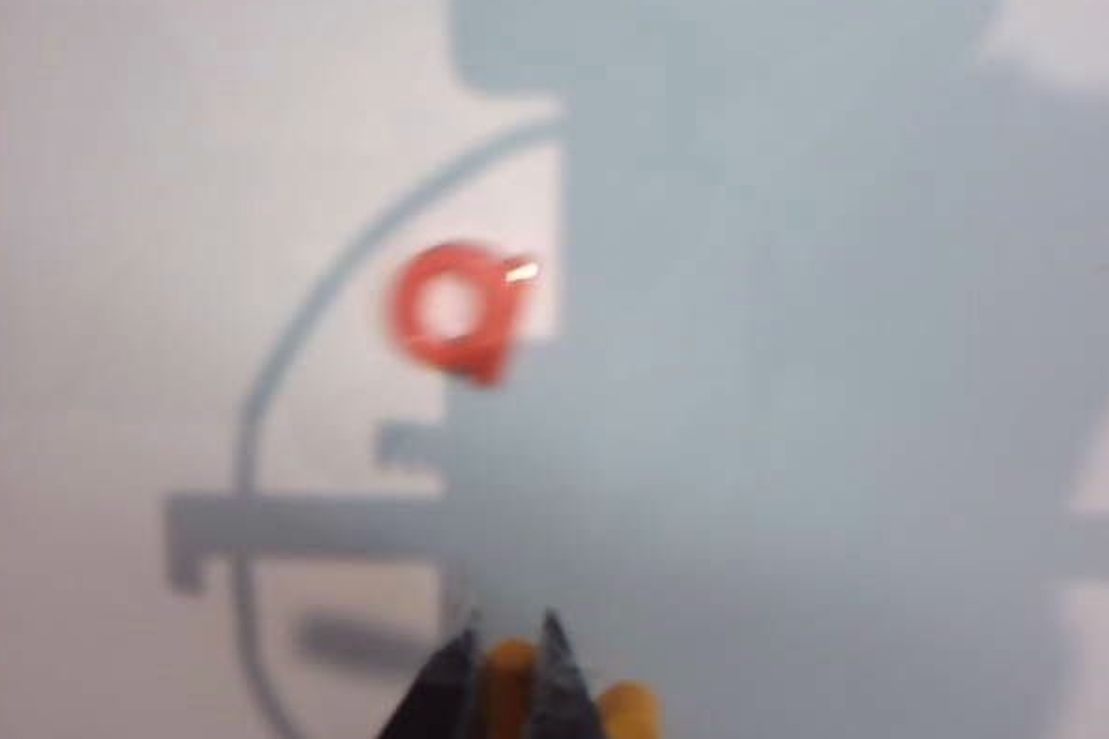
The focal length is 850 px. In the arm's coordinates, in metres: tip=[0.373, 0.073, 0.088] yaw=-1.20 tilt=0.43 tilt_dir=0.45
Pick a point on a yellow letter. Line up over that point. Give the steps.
Yellow letter: at (511, 680)
Going straight down, the gripper lands at: (551, 477)
Gap right in the image ≈ 0.001 m
Gap up in the image ≈ -0.007 m
Image right, in the arm's axes = (cos(yaw), sin(yaw)) = (cos(-1.20), sin(-1.20)) = (0.362, -0.932)
Image up, in the arm's axes = (-sin(yaw), cos(yaw)) = (0.932, 0.362)
Move = gap right × image right + gap up × image up = 0.001 × (0.362, -0.932) + (-0.007) × (0.932, 0.362) = (-0.006, -0.003) m
Goal = tip + move = (0.373, 0.073) + (-0.006, -0.003) = (0.367, 0.070) m
Length of the move = √((-0.006)² + (-0.003)²) = 0.007 m
Lined up before moving (within 0.02 m)? 0.007 < 0.02, so yes
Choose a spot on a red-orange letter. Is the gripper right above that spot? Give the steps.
Red-orange letter: at (460, 311)
Going straight down, the gripper lands at: (551, 477)
Gap right in the image ≈ -0.015 m
Gap up in the image ≈ 0.030 m
Image right, in the arm's axes = (cos(yaw), sin(yaw)) = (cos(-1.20), sin(-1.20)) = (0.362, -0.932)
Image up, in the arm's axes = (-sin(yaw), cos(yaw)) = (0.932, 0.362)
Move = gap right × image right + gap up × image up = -0.015 × (0.362, -0.932) + 0.030 × (0.932, 0.362) = (0.023, 0.025) m
Goal = tip + move = (0.373, 0.073) + (0.023, 0.025) = (0.396, 0.098) m
Length of the move = √(0.023² + 0.025²) = 0.034 m
Lined up (within 0.02 m)? 0.034 ≥ 0.02, so no
